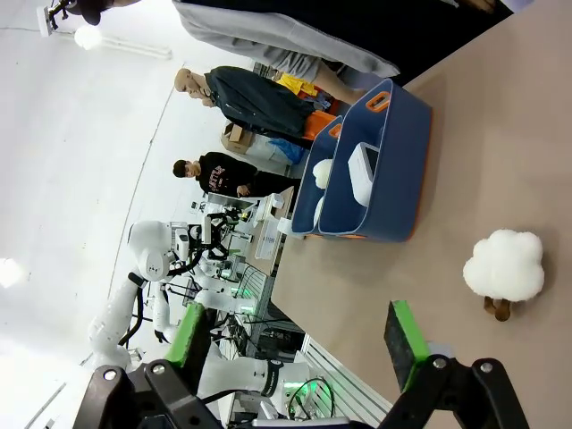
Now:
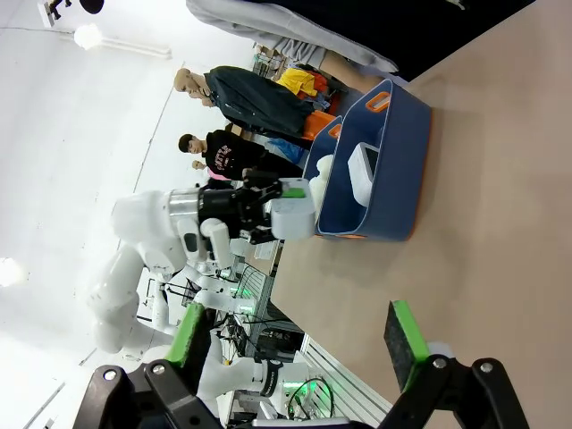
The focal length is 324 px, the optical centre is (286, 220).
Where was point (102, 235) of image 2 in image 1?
[103, 235]
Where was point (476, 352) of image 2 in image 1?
[477, 353]
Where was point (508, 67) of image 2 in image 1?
[509, 66]
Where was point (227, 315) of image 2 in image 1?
[228, 315]
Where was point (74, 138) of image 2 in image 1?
[75, 138]
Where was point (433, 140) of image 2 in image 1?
[433, 140]
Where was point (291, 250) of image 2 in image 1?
[292, 250]
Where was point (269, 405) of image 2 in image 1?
[270, 405]
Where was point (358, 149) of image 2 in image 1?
[359, 149]
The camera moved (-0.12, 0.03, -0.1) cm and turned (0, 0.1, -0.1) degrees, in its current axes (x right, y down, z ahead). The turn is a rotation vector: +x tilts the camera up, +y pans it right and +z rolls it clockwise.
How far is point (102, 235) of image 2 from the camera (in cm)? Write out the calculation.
Same point in image 1: (103, 235)
Lens distortion: too large to triangulate
Estimated depth ~ 365.8 cm
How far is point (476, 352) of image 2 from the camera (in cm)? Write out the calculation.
Same point in image 1: (477, 353)
Lens distortion: too large to triangulate
Estimated depth ~ 30.1 cm
